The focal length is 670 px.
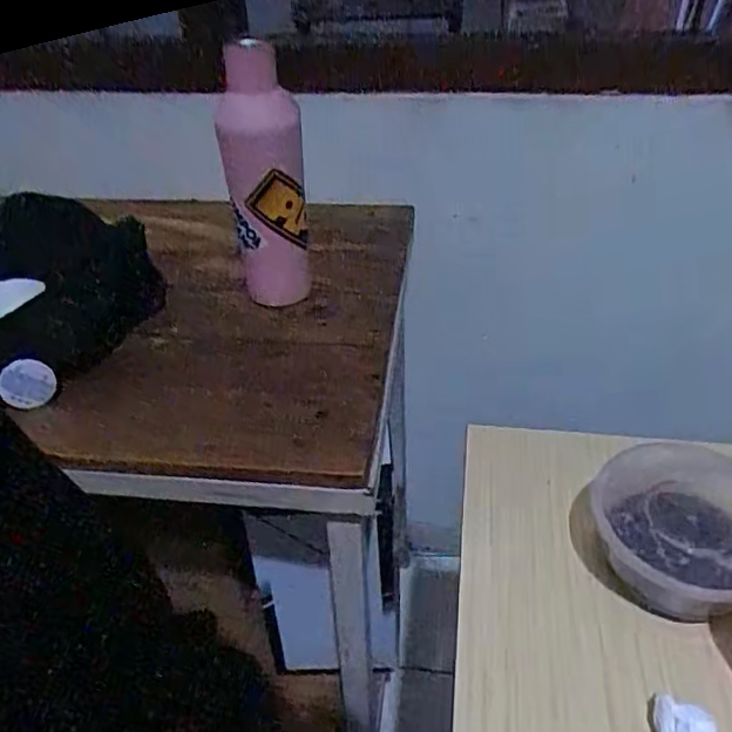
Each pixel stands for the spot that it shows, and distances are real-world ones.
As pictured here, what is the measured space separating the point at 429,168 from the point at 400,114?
0.394ft

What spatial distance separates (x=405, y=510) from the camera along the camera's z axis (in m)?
1.224

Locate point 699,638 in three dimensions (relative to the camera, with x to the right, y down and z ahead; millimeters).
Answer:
(196, 160, 392)

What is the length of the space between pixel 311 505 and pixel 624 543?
0.236 meters

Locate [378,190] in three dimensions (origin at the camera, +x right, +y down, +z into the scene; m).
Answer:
(0.014, -0.201, 0.765)

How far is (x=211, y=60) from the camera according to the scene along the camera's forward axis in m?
0.642

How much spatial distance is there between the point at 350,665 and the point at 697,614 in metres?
0.397

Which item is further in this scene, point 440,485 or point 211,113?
point 440,485

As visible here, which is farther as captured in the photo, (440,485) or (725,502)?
(440,485)

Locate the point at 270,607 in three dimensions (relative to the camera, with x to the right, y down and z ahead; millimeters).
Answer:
(-114, 286, 793)

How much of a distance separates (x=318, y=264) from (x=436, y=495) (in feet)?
1.874

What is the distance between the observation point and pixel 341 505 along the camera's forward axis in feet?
1.688

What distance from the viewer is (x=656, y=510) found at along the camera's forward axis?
0.413 meters

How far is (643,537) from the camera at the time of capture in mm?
392

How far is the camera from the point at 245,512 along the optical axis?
2.317ft

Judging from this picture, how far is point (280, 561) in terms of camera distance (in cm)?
75.0

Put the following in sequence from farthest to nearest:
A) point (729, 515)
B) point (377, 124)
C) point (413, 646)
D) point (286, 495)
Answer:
point (413, 646)
point (377, 124)
point (286, 495)
point (729, 515)

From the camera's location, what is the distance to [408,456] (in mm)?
1145

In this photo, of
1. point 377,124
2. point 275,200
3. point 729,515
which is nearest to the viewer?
point 729,515

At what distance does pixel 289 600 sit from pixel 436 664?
443 millimetres

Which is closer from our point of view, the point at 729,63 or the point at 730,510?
the point at 730,510

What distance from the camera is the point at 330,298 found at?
808 mm

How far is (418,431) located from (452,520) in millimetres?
208
